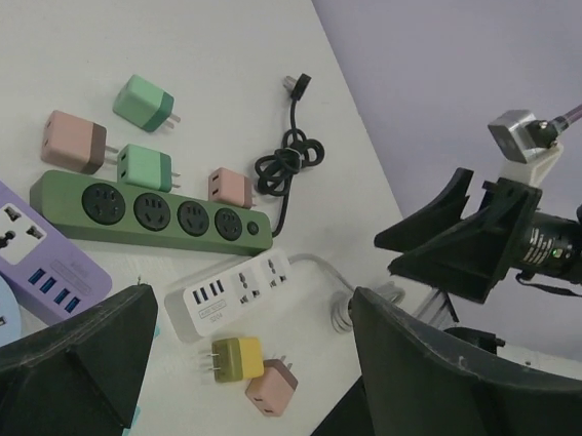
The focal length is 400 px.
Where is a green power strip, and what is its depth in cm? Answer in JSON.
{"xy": [91, 208], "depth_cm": 32.2}
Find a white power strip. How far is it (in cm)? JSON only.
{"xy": [201, 308], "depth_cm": 37.1}
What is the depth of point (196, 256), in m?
0.420
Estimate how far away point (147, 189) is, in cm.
37.5
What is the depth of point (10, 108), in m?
0.328
